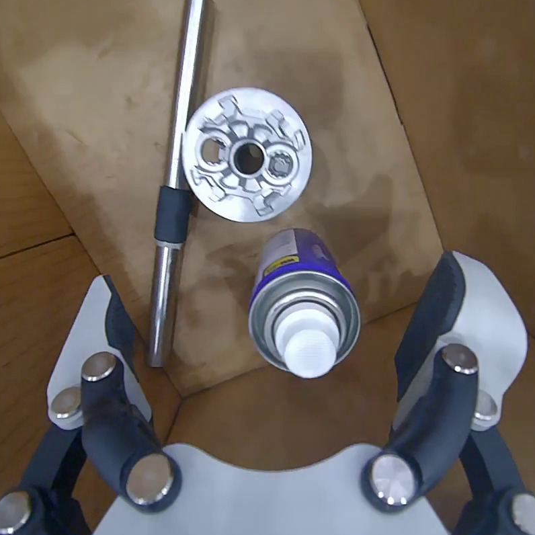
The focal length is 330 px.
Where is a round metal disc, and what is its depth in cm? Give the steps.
Location: (247, 146)
Edge pixels: (247, 88), (247, 221)
Span in the image = 221 - 88 = 133 px
True span: about 6.2 cm
Distance = focal length * true span / span in the image = 330 * 6.2 / 133 = 15.4 cm
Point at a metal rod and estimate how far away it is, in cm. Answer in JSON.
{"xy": [199, 5], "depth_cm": 17.0}
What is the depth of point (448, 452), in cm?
6.7
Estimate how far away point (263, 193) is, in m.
0.159
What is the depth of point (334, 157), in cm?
20.5
